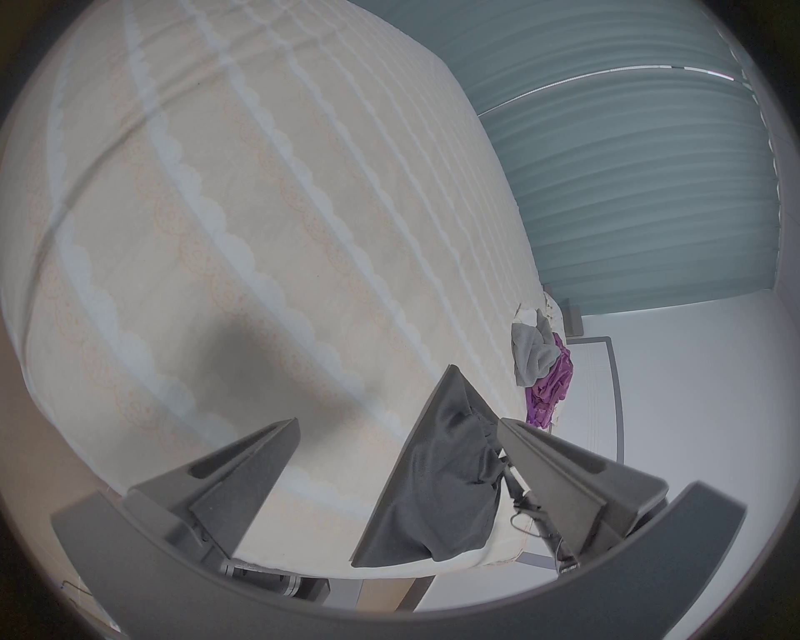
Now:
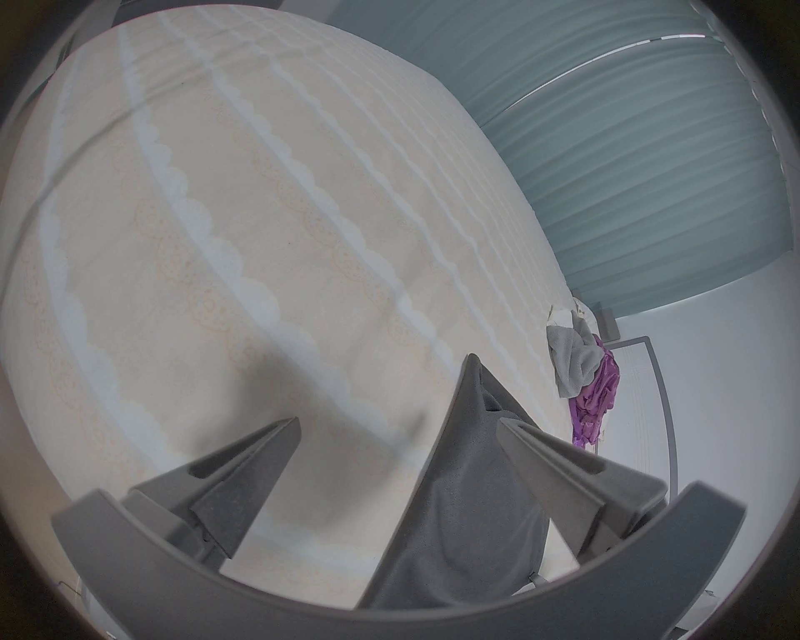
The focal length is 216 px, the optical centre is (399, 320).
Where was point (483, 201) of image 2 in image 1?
[471, 208]
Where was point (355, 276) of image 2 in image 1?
[365, 299]
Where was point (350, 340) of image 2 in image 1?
[361, 351]
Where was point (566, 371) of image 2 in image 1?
[524, 364]
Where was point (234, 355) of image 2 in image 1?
[284, 370]
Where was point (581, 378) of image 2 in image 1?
[537, 371]
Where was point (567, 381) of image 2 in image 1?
[524, 373]
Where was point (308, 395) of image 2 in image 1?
[334, 393]
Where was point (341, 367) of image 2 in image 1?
[355, 371]
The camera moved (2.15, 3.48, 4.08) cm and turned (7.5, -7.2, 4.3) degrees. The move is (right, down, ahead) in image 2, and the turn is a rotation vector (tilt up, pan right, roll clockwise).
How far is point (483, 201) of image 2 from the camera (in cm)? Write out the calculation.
Match in image 1: (471, 208)
Lens distortion: too large to triangulate
Depth by eye ≈ 34.7 cm
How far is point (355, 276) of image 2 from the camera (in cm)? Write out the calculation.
Match in image 1: (365, 299)
Lens distortion: small
With the camera's turn undone = (365, 299) rotated by (-7.5, 7.2, -4.3) degrees = (392, 329)
Shift in y = 329 - 276 = 53 px
Pixels from centre = 329 - 320 = 9 px
Depth = (focal length × move down - pixels from centre × move ahead) / shift = (216 × 3.48 - 9 × 4.08) / 53 = (751.68 - 36.72) / 53 = 714.96 / 53 = 13.5 cm
